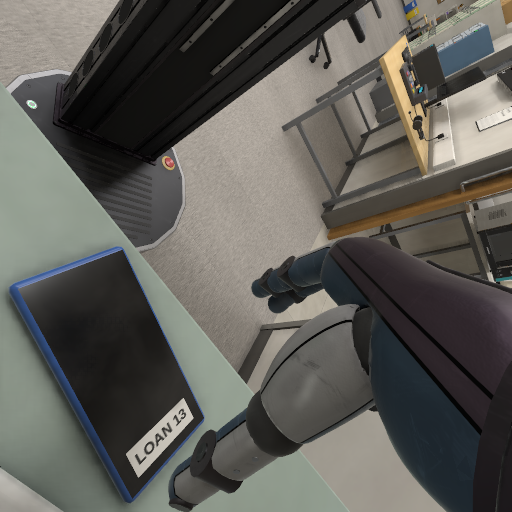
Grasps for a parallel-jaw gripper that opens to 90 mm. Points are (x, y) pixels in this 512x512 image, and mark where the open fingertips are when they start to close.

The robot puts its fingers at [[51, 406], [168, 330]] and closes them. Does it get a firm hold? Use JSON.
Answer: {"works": true}

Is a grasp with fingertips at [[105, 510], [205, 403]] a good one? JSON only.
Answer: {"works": false, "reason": "off_balance"}

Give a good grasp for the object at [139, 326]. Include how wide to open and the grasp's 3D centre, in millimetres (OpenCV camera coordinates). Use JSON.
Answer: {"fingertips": [[50, 414], [170, 329]], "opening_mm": 90, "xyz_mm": [-91, 73, 208]}

